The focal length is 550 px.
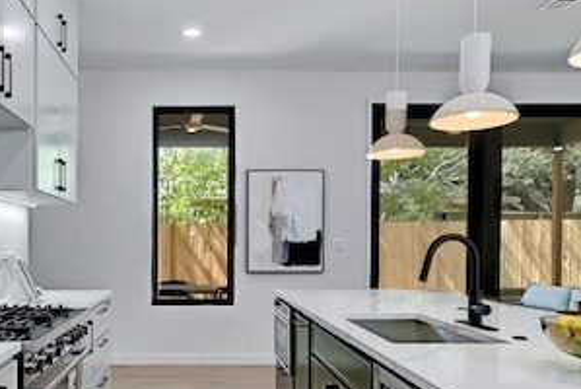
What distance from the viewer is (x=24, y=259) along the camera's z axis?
3.31 metres

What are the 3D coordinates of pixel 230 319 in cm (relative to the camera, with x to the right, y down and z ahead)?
(-63, 128, 547)

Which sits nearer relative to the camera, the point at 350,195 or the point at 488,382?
the point at 488,382

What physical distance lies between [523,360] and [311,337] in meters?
1.26

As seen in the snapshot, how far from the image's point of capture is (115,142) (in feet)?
17.5

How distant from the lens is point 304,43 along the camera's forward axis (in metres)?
5.08

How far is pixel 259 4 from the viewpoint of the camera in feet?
13.8

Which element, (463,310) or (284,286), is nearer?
(463,310)

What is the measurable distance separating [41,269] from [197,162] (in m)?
1.92

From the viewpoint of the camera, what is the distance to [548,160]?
6414 mm

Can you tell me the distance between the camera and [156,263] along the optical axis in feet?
17.7

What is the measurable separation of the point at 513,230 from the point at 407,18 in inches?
106

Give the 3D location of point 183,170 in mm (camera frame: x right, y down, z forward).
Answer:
(-1126, -242, 5616)

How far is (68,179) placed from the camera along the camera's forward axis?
339 centimetres

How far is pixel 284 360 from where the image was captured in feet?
11.6

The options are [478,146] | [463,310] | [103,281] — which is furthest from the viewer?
[478,146]

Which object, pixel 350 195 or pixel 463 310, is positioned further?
pixel 350 195

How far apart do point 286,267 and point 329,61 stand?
79.8 inches

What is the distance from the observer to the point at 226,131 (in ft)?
18.7

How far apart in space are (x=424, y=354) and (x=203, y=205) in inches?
163

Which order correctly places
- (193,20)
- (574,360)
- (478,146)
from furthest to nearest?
(478,146) > (193,20) > (574,360)

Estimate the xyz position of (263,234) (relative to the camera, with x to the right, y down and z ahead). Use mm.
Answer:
(-309, 417, 5607)

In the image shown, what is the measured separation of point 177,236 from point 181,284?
0.50 meters
